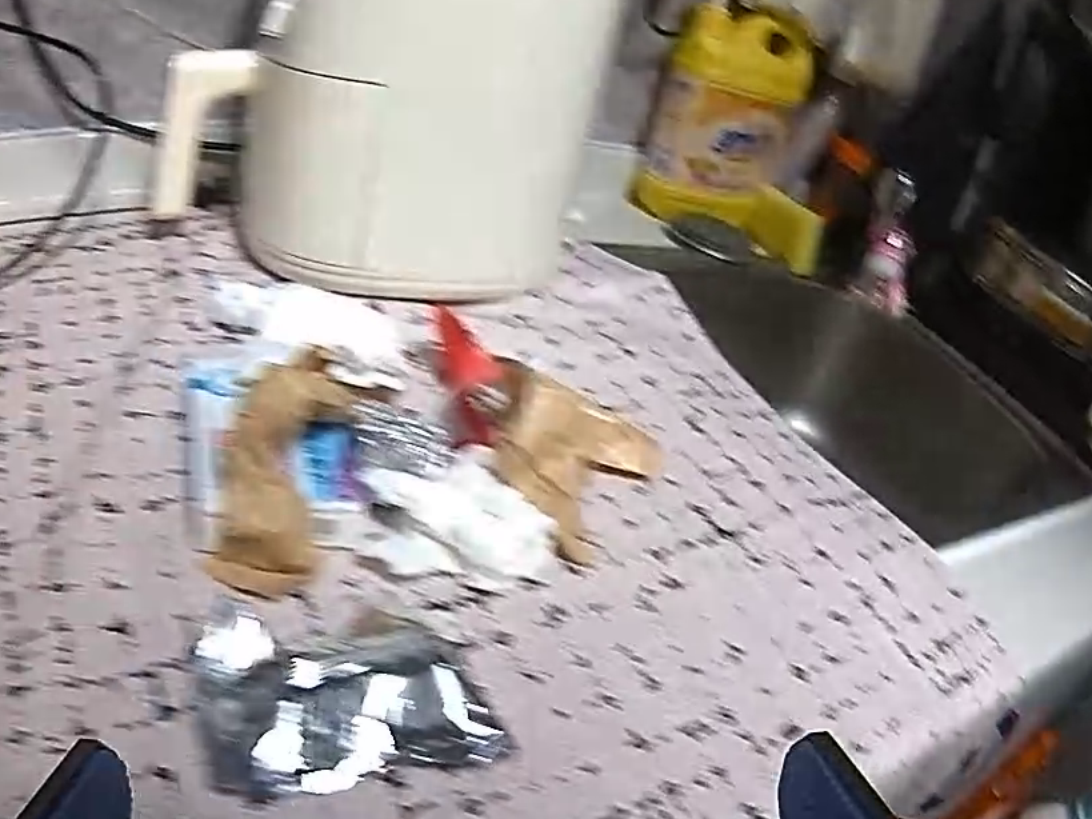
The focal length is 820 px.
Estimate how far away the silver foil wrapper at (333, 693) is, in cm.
27.1
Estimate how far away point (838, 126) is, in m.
0.734
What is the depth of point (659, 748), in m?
0.273
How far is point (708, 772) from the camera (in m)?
0.267
